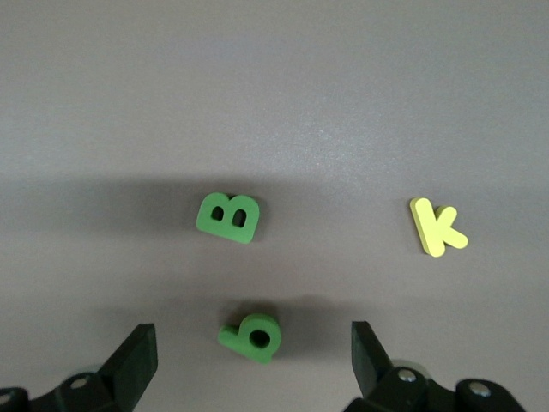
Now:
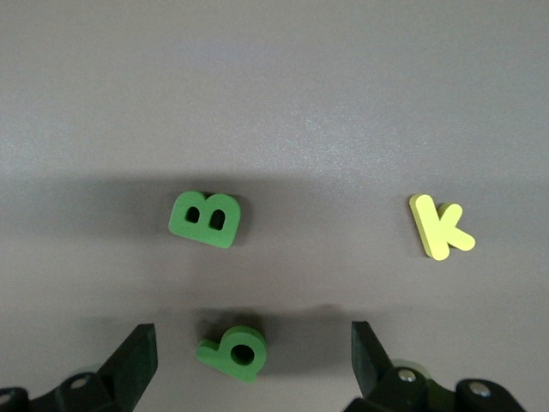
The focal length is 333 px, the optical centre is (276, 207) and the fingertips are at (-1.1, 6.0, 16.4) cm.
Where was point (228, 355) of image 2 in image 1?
[247, 339]
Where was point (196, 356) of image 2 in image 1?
[218, 340]
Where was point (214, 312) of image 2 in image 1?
[234, 300]
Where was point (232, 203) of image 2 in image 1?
[252, 204]
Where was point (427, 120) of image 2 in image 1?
[427, 132]
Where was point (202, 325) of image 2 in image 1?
[224, 312]
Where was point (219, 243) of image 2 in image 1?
[240, 239]
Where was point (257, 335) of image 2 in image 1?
[273, 322]
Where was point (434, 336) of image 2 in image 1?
[431, 326]
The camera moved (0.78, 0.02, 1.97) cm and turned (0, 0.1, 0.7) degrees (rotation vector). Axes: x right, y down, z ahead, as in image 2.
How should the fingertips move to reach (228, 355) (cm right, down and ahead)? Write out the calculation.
In image 1: (247, 339)
Lens distortion: small
With the camera's turn undone = (247, 339) rotated by (0, -0.1, -0.7) degrees = (248, 339)
Shift in x = 248 - 228 = 20 px
Pixels from centre = 248 - 276 = -28 px
Depth = (focal length × move right - pixels from centre × move ahead) / shift = (333 × 0.78 - (-28) × 1.97) / 20 = (259.74 - (-55.16)) / 20 = 314.9 / 20 = 15.7 cm
Right of the camera = (x - centre x) × depth / focal length = (228 - 276) × 15.7 / 333 = -2.3 cm
Down from the camera = (y - centre y) × depth / focal length = (355 - 207) × 15.7 / 333 = 7.0 cm
From the fingertips = (right, down, depth) - fingertips = (-2.3, 7.0, 15.7) - (-1.1, 6.0, 16.4) = (-1.2, 1.0, -0.7) cm
Is that point where the fingertips would close? maybe
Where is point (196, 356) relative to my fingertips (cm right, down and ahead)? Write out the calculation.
In image 1: (218, 340)
Lens distortion: small
With the camera's turn undone = (218, 340) rotated by (0, -0.1, -0.7) degrees = (219, 341)
Shift in x = 219 - 196 = 23 px
Pixels from centre = 219 - 276 = -57 px
Depth = (focal length × move right - pixels from centre × move ahead) / shift = (333 × 0.78 - (-57) × 1.97) / 23 = (259.74 - (-112.29)) / 23 = 372.03 / 23 = 16.2 cm
Right of the camera = (x - centre x) × depth / focal length = (196 - 276) × 16.2 / 333 = -3.9 cm
Down from the camera = (y - centre y) × depth / focal length = (356 - 207) × 16.2 / 333 = 7.2 cm
From the fingertips = (right, down, depth) - fingertips = (-3.9, 7.2, 16.2) - (-1.1, 6.0, 16.4) = (-2.8, 1.2, -0.2) cm
Is that point where the fingertips would close? maybe
